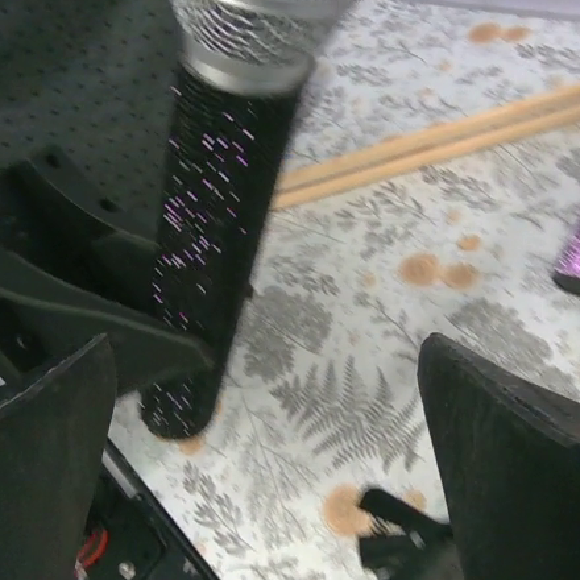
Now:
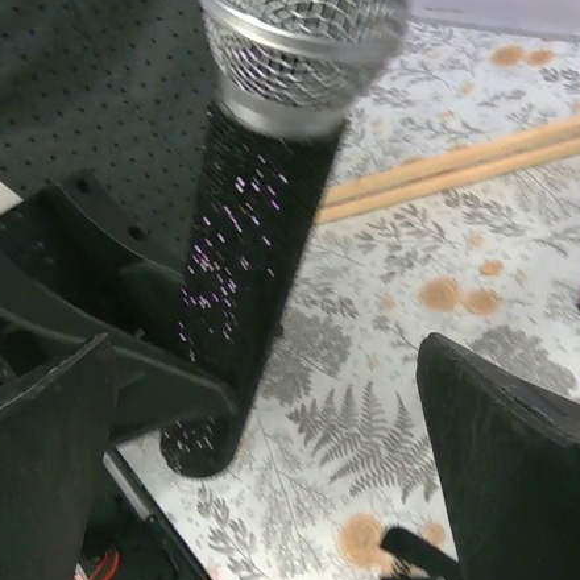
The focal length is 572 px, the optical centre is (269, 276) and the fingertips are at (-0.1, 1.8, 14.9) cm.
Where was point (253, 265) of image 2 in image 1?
[224, 222]
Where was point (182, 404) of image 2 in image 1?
[159, 363]
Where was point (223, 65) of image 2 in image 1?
[187, 25]
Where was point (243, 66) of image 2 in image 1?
[206, 25]
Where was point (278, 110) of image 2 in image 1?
[242, 67]
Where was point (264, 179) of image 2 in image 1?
[230, 136]
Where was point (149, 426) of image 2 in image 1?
[128, 388]
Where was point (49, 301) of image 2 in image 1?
[26, 270]
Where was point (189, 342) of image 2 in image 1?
[164, 303]
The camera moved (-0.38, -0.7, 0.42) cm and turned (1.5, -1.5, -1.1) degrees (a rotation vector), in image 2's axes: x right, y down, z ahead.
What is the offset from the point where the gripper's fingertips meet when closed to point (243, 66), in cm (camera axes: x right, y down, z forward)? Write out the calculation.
Same point in image 1: (206, 25)
Lens distortion: small
Without the rotation = (206, 25) rotated by (-1.5, 1.5, 1.1) degrees = (226, 42)
Parallax in y = 42 - 66 = -24 px
Pixels from centre = 42 - 276 = -234 px
Depth = (focal length * move down - pixels from centre * move ahead) / parallax = (572 * (-0.7) - (-234) * 0.42) / (-24) = (-400.4 - (-98.28)) / (-24) = -302.12 / (-24) = 12.6 cm
Right of the camera = (x - centre x) * depth / focal length = (243 - 269) * 12.6 / 572 = -0.6 cm
Down from the camera = (y - centre y) * depth / focal length = (66 - 276) * 12.6 / 572 = -4.6 cm
Offset = (right, down, depth) - fingertips = (-0.6, -4.6, 12.6) - (-0.1, 1.8, 14.9) = (-0.5, -6.4, -2.3) cm
Between the fingers? no
